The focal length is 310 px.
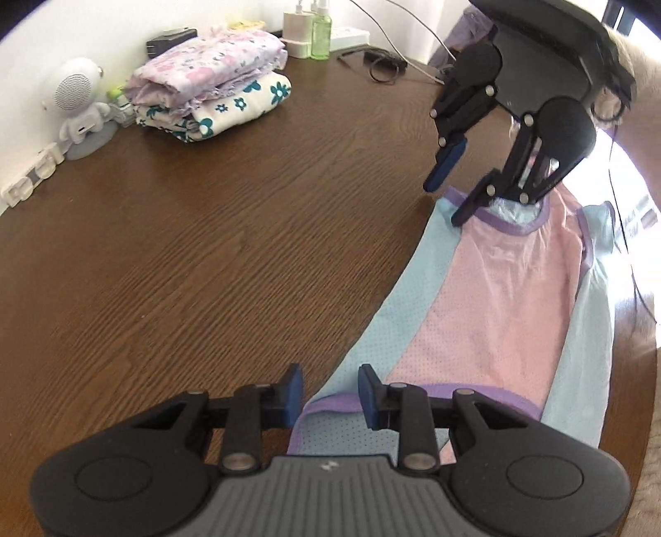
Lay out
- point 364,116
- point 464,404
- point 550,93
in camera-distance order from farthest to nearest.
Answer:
point 364,116 > point 550,93 > point 464,404

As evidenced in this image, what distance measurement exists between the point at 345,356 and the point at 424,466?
0.405 feet

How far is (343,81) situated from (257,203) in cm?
28.4

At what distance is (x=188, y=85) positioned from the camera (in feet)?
0.636

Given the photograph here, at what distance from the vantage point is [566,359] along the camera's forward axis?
18.1cm

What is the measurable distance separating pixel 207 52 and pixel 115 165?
155 millimetres

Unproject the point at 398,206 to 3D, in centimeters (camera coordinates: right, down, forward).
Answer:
(5.7, -7.7, 24.6)

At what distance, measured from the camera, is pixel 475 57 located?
16.4 centimetres

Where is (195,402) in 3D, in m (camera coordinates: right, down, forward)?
(-0.042, 0.032, 0.085)

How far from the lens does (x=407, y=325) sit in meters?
0.191

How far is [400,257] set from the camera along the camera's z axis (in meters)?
0.221

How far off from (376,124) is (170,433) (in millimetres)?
351

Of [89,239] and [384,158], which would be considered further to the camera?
[384,158]

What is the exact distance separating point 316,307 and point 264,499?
0.154m

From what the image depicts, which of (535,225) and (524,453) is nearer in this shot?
(524,453)

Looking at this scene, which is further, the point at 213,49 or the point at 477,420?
the point at 213,49

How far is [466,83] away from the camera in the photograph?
7.01 inches

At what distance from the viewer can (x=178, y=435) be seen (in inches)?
2.51

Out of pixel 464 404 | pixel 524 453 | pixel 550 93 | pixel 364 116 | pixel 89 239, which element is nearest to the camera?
pixel 524 453

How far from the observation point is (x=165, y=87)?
0.648 ft

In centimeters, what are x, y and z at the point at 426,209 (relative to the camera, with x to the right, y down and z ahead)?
(8.3, -7.7, 24.9)

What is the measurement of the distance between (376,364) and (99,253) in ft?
0.761

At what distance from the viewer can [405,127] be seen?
0.313 m
